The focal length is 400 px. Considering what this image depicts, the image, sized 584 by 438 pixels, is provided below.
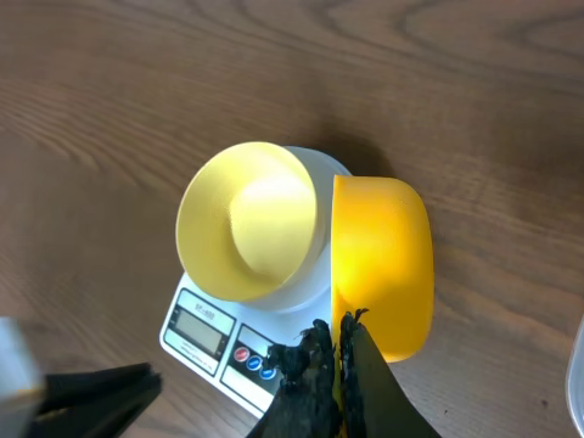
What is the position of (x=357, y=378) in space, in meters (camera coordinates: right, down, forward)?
(0.011, 0.026, 0.063)

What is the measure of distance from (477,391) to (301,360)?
252 millimetres

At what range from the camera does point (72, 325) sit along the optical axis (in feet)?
1.496

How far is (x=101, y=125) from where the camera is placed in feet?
1.702

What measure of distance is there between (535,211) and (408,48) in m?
0.190

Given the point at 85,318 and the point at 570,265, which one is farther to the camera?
the point at 85,318

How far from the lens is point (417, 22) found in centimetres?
36.5

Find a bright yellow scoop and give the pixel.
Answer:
[383,268]

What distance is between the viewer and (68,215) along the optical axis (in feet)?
1.647

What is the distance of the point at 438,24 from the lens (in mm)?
355

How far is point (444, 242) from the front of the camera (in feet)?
1.007

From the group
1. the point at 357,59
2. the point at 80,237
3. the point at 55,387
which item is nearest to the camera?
the point at 55,387

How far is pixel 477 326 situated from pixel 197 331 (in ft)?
0.779

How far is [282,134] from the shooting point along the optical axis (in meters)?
0.399

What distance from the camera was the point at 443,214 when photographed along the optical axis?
313 mm

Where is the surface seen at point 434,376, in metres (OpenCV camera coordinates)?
(0.108, 0.118, 0.288)

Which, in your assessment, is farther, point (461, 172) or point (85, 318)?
point (85, 318)

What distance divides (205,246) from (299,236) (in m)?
0.078
